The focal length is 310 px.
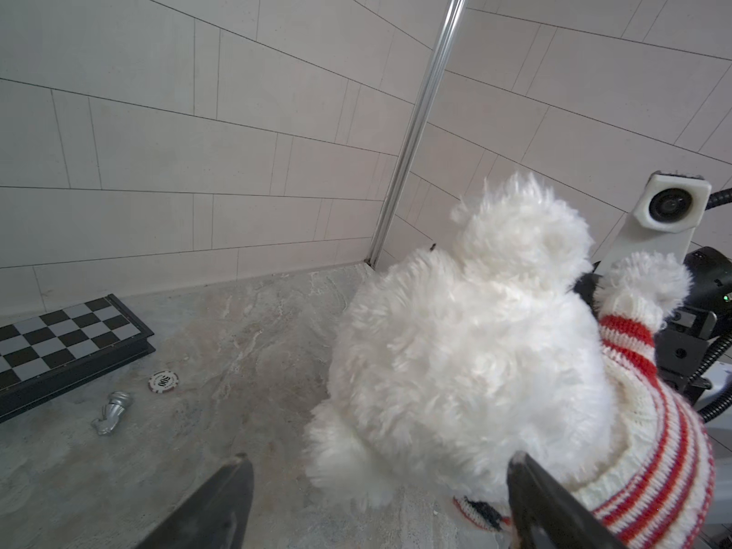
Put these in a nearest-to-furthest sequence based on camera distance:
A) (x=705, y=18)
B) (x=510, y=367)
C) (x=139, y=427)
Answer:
(x=510, y=367) → (x=139, y=427) → (x=705, y=18)

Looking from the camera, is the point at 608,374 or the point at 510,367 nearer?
the point at 510,367

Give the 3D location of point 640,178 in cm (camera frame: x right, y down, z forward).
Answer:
(52.6, -17.0, 57.4)

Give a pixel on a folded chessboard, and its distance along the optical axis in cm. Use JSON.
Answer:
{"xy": [40, 351], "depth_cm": 44.3}

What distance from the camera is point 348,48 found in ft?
2.207

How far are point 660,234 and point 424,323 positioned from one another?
216 millimetres

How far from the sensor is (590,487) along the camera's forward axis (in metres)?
0.125

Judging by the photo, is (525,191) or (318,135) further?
(318,135)

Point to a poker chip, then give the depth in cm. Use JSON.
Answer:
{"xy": [163, 381], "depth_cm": 49.5}

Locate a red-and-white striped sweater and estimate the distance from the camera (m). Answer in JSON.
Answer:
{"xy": [658, 456], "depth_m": 0.128}

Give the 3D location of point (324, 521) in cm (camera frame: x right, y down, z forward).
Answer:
(-5.5, 31.3, 40.0)

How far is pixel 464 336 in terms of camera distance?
0.372 ft

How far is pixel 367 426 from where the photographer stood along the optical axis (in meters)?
0.127

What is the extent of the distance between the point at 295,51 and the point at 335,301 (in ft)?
1.666

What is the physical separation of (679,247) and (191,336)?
0.678 m

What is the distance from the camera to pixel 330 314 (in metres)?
0.760

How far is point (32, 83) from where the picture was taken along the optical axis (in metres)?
0.435

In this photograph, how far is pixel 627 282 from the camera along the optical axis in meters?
0.162

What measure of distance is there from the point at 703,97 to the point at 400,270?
72.1cm

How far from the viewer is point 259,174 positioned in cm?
69.4
